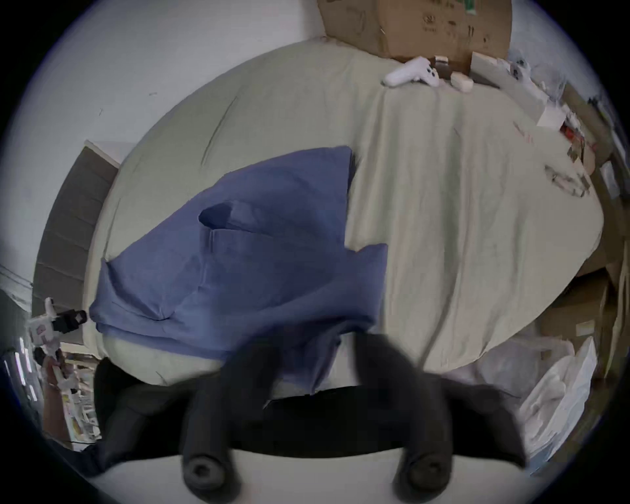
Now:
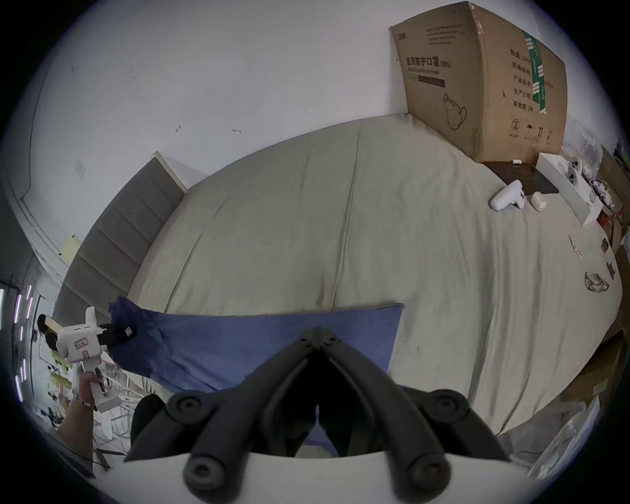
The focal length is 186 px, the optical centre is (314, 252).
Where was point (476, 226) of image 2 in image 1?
[354, 98]
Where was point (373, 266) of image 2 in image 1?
[223, 161]
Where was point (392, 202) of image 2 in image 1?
[261, 103]
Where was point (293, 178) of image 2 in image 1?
[190, 116]
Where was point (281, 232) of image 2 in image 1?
[168, 164]
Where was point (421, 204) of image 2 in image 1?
[291, 95]
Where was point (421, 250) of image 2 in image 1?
[274, 132]
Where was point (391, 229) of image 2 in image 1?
[251, 123]
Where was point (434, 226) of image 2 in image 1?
[297, 108]
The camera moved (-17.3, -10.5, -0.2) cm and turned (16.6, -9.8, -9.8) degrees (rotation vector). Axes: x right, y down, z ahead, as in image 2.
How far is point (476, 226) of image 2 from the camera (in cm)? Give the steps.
Match in image 1: (354, 98)
Lens distortion: too large to triangulate
Depth by eye ~ 26.9 cm
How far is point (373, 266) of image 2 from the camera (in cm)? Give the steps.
Match in image 1: (223, 161)
Lens distortion: too large to triangulate
Depth by eye ~ 30.1 cm
